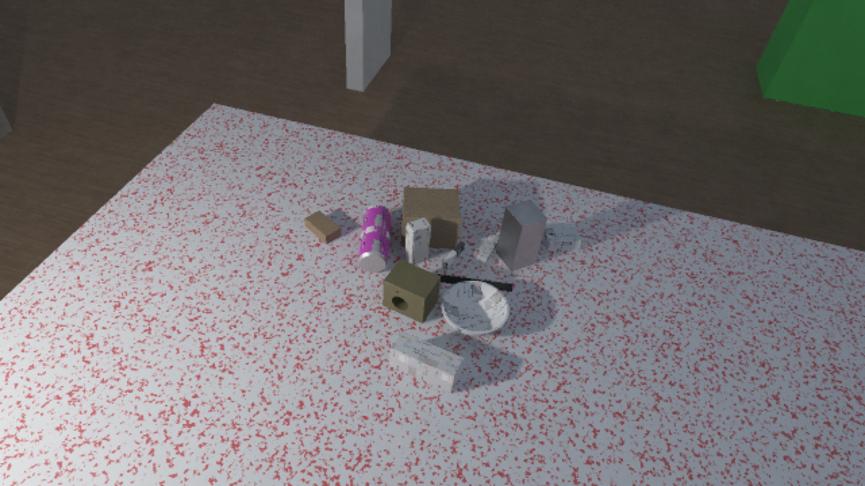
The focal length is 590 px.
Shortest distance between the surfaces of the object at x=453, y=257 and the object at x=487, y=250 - 3.2 cm
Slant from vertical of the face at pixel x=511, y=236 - 0°
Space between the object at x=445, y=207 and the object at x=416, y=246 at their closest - 1.0 cm
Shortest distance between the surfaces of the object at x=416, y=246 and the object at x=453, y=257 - 3.2 cm
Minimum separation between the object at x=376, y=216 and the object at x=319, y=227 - 4.0 cm
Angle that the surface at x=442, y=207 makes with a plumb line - 90°
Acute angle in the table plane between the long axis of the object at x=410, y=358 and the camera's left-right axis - 25°
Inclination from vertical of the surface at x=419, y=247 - 0°
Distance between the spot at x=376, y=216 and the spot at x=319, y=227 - 11.0 cm
